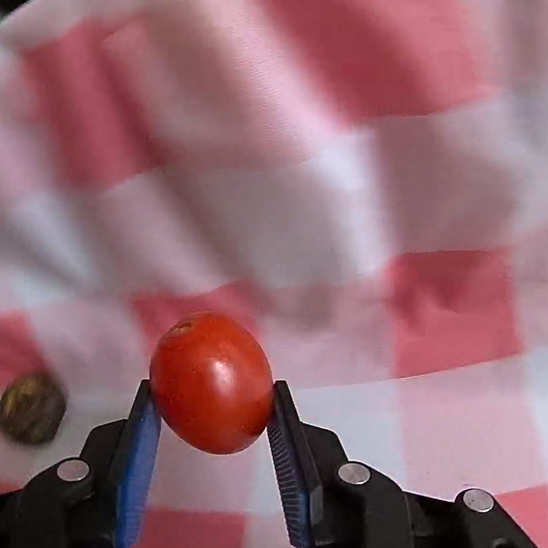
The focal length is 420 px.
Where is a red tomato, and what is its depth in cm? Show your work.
Pixel: (209, 368)
Endpoints: (167, 422), (259, 345)
Apparent size = √((259 - 167)² + (422 - 345)²) = 120 px
Actual size ≈ 3.3 cm
Depth = focal length × actual size / apparent size = 420 × 3.3 / 120 = 11.6 cm
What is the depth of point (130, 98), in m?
0.115
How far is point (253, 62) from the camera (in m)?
0.097
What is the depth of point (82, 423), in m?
0.197
